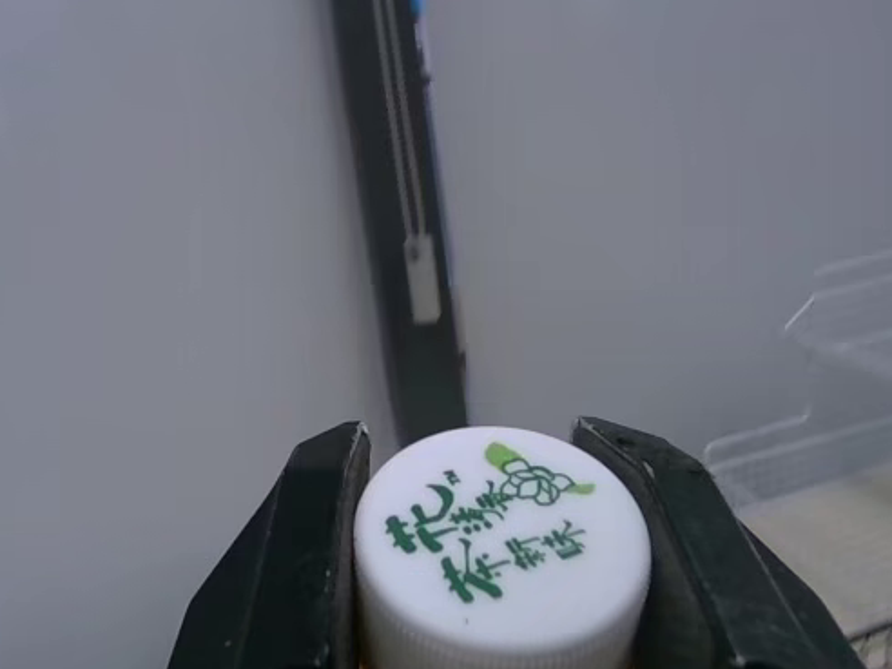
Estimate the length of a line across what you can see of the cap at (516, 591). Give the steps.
Real size ≈ 2.8 cm
Edges: (359, 591), (644, 591)
Apparent size = 644 - 359 = 285 px
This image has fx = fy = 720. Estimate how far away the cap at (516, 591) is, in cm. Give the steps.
Depth = focal length * real size / apparent size = 720 * 2.8 / 285 = 7.1 cm
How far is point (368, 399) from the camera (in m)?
0.628
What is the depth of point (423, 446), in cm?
8.5
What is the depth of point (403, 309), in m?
0.587
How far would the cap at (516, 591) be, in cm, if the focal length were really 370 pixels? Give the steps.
Depth = focal length * real size / apparent size = 370 * 2.8 / 285 = 3.6 cm
